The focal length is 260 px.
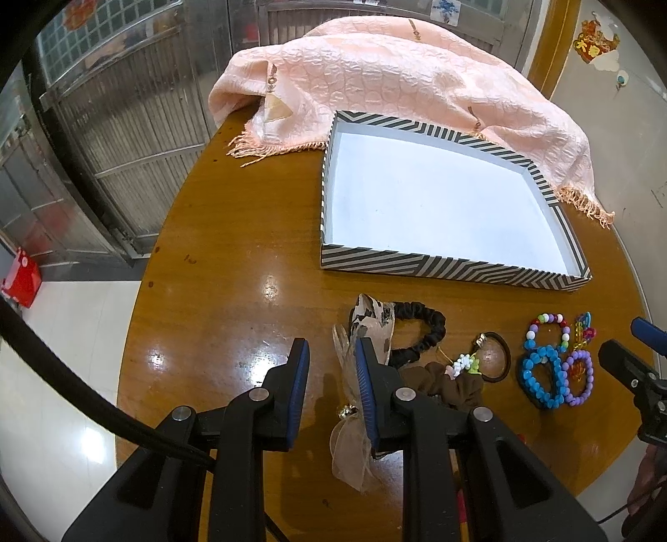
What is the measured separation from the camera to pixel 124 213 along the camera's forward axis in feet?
2.944

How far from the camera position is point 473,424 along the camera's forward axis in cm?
6.1

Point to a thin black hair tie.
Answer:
(502, 355)

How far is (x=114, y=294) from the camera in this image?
103.7 cm

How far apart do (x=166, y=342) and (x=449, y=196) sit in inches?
13.07

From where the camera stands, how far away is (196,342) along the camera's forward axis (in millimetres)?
183

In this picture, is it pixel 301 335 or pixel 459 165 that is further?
pixel 459 165

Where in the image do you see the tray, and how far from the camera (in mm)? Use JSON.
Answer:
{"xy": [417, 267], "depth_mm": 201}

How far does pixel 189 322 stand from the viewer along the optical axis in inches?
7.52

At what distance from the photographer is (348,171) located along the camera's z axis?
0.278 meters

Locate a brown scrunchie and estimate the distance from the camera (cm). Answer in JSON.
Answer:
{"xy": [457, 386], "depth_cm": 14.2}

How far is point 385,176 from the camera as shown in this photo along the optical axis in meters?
0.278

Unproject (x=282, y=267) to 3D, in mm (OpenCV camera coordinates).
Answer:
(-44, -11, 220)

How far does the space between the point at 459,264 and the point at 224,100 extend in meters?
0.448

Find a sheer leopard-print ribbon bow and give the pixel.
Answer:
(373, 321)

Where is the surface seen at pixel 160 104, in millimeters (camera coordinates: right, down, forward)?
(-538, -542, 514)

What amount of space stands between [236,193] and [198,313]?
0.143 metres

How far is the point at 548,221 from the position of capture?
0.273 meters

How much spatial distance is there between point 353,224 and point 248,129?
247 millimetres

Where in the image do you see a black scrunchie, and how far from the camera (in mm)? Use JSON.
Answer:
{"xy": [425, 325], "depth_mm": 200}

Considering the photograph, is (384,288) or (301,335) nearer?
(301,335)

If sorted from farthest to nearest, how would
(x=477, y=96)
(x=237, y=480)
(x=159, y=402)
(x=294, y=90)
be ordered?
(x=477, y=96), (x=294, y=90), (x=159, y=402), (x=237, y=480)
